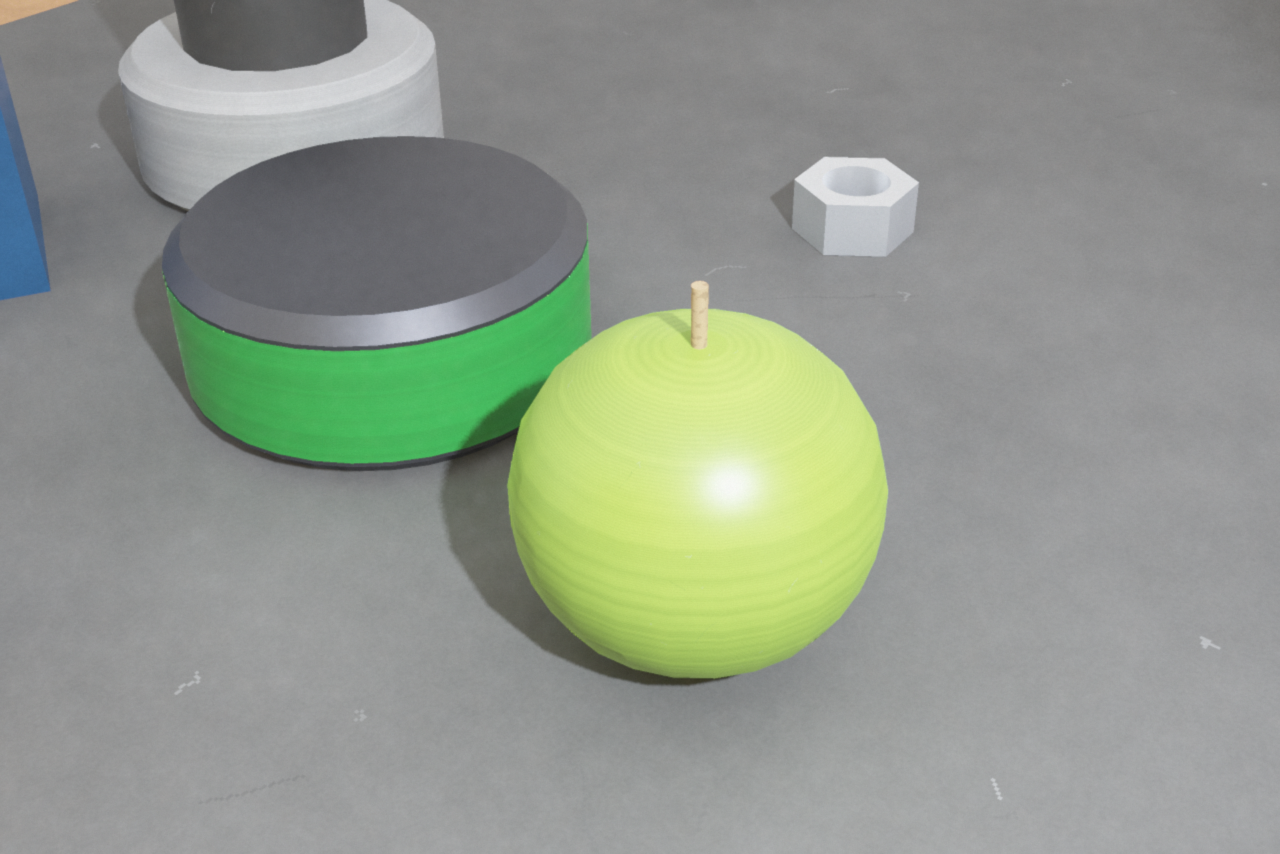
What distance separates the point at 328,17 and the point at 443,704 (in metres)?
0.195

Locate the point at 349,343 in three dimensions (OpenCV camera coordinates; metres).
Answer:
(-0.052, -0.015, 0.269)

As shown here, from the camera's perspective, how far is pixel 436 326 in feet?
0.891

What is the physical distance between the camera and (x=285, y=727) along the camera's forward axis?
0.773 ft

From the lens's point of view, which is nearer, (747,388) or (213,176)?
(747,388)

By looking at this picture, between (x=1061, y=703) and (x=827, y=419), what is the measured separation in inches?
2.48

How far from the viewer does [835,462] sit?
217mm

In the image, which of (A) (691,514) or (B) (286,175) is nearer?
(A) (691,514)

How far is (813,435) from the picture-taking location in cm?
21.6

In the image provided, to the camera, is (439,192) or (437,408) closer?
(437,408)

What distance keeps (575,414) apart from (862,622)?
0.223 feet

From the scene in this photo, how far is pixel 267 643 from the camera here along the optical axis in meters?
0.251

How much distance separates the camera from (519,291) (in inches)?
11.03

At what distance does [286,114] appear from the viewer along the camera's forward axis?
35.3 cm

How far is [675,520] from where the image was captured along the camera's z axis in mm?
209

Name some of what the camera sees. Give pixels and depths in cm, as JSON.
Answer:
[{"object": "nut", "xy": [854, 216], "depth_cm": 35.1}]

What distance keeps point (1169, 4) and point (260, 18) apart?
0.302 meters

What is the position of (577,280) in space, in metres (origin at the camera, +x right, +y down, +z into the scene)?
(-0.012, -0.029, 0.295)
